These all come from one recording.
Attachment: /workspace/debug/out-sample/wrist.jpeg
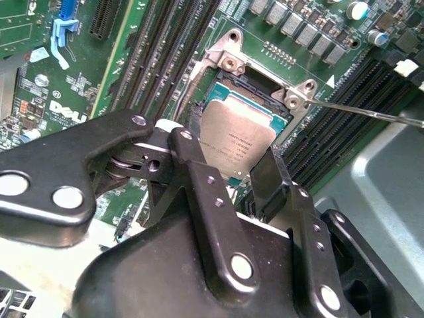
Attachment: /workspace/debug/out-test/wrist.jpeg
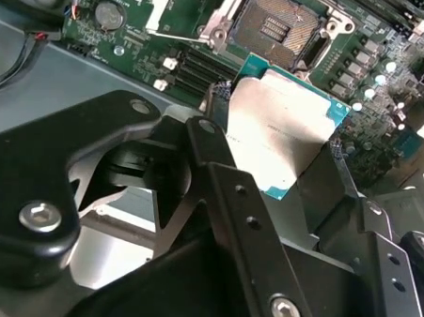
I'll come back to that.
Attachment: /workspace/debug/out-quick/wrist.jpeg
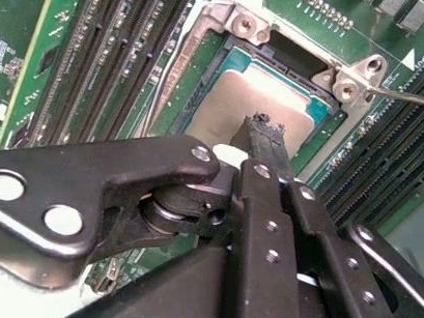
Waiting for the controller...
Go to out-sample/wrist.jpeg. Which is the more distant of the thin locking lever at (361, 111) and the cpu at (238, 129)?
The cpu
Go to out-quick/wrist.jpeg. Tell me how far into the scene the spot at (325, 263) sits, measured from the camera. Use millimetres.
94mm
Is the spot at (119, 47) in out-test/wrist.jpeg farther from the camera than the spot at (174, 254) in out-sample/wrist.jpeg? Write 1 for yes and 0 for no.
1
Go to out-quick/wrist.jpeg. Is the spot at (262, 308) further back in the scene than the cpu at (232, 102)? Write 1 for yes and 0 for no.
0
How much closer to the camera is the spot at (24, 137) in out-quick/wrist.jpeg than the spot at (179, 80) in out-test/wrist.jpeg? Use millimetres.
137mm
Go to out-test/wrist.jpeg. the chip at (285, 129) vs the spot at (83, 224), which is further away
The spot at (83, 224)
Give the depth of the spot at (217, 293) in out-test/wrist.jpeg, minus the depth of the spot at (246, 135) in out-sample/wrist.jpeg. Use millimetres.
-81mm
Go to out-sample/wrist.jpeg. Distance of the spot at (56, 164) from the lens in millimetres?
67mm
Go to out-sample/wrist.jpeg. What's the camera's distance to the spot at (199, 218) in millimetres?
72mm
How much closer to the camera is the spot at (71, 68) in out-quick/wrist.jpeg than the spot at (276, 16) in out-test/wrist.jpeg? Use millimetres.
107mm
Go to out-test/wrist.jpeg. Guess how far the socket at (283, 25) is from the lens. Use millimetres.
269mm
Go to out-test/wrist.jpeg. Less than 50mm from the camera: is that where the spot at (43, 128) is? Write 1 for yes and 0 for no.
0
